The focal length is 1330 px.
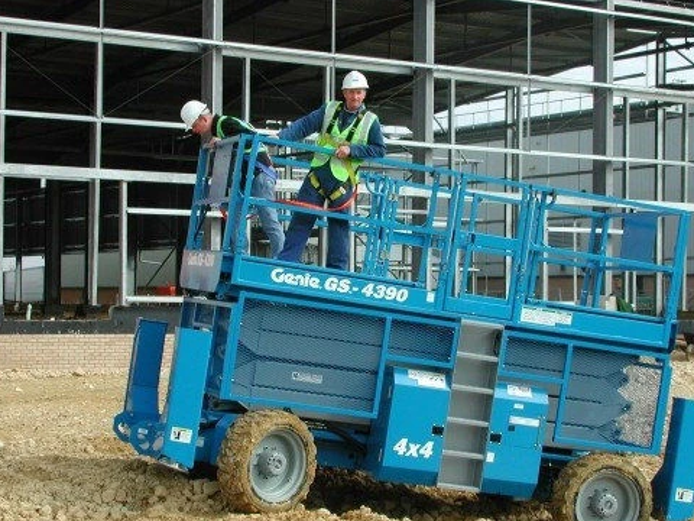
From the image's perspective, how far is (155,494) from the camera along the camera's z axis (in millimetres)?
9862

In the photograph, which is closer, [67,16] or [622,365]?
[622,365]

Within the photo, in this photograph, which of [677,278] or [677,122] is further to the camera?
[677,122]

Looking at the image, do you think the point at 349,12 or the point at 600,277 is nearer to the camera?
the point at 600,277

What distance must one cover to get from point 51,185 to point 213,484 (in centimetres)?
3121

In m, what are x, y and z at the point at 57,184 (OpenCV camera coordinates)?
(-8.60, -2.25, 39.54)

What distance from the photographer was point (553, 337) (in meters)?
10.6

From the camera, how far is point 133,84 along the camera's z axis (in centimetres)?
3615

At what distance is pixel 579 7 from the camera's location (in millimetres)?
27778

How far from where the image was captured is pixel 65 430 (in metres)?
14.6

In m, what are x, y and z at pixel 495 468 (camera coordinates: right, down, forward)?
(1.16, 1.62, 10.33)

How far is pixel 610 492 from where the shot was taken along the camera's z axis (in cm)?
1068

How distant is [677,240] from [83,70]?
2706 centimetres

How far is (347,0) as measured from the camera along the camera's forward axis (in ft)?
95.5

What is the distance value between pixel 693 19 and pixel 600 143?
417cm

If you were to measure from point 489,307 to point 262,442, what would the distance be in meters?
2.16

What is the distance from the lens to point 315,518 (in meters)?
9.31

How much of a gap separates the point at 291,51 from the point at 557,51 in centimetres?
1085

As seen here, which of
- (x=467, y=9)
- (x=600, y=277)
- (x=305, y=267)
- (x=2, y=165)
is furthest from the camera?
(x=467, y=9)

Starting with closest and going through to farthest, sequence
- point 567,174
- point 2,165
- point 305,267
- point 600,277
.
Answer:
point 305,267, point 600,277, point 2,165, point 567,174

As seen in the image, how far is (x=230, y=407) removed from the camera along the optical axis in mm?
9971

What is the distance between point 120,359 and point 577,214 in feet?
44.6

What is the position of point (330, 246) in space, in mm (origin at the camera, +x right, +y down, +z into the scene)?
(-131, -108, 10428)
